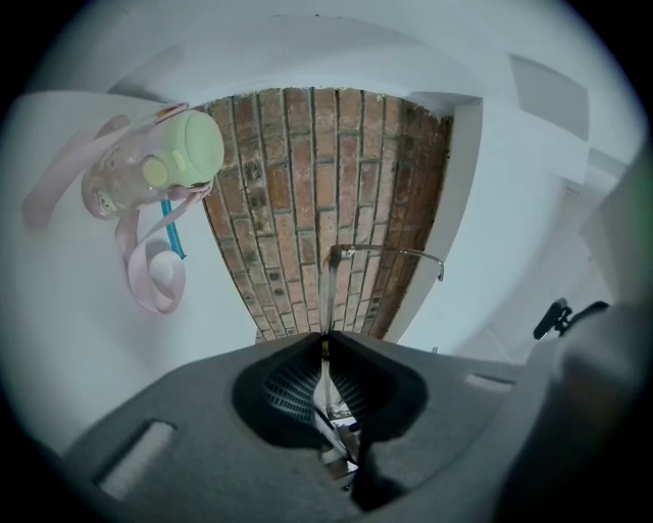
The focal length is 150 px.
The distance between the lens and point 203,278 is 0.326m.
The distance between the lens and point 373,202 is 0.422m.
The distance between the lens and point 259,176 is 0.327m.
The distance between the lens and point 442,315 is 0.619m.
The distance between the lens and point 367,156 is 0.347m.
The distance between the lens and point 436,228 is 0.429m.
